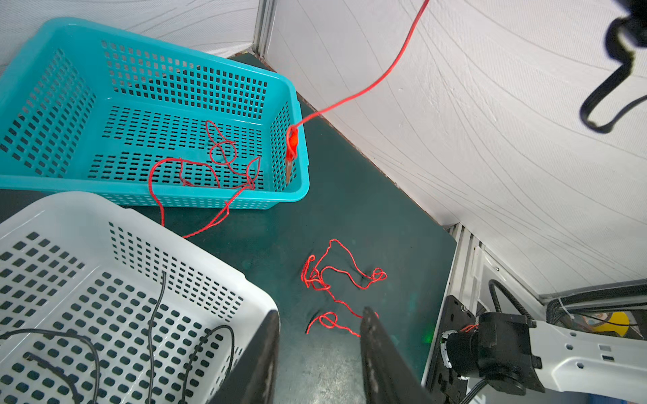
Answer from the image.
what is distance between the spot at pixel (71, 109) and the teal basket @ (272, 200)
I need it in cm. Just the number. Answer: 31.5
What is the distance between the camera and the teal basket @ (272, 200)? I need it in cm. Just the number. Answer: 31.2
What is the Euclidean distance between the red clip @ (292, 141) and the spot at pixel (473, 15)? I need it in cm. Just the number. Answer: 37.4
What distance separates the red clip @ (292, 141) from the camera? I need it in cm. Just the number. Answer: 37.6
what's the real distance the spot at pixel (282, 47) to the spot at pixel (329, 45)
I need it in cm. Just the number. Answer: 15.6
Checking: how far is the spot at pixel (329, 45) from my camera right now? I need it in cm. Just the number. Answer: 55.7
